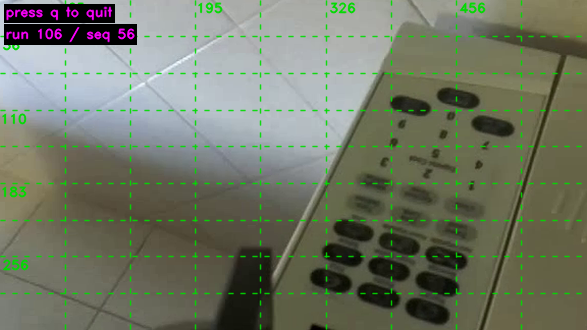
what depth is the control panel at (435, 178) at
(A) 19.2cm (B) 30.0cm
B
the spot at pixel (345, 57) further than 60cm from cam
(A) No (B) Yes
A
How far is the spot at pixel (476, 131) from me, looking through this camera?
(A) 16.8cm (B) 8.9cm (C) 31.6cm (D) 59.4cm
C
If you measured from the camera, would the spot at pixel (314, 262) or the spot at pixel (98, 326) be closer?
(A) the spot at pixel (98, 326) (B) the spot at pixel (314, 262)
B
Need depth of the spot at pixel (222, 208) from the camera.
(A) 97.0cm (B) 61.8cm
B
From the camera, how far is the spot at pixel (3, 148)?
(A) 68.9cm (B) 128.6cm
A
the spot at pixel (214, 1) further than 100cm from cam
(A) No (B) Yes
A
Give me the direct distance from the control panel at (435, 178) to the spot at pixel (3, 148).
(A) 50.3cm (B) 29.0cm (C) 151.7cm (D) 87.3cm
A
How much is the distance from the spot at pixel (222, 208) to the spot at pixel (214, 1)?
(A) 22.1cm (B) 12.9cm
A
